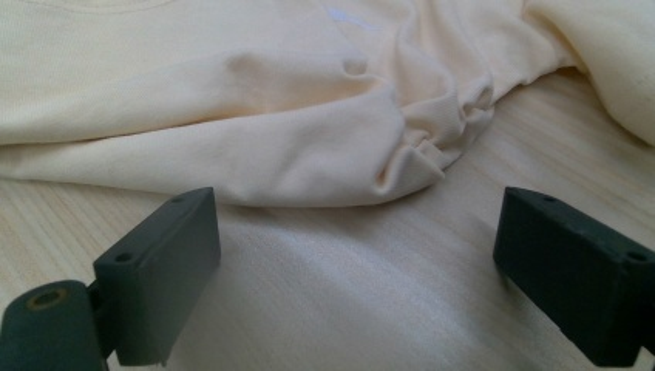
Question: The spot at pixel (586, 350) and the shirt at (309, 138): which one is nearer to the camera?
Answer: spot at pixel (586, 350)

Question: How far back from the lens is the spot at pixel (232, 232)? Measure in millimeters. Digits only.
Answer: 104

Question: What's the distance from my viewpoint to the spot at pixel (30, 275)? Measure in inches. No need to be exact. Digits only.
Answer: 4

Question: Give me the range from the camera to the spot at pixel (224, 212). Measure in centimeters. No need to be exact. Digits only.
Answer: 11

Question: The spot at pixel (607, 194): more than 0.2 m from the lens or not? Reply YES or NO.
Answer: NO

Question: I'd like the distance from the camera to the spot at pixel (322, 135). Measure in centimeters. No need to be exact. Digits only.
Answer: 9

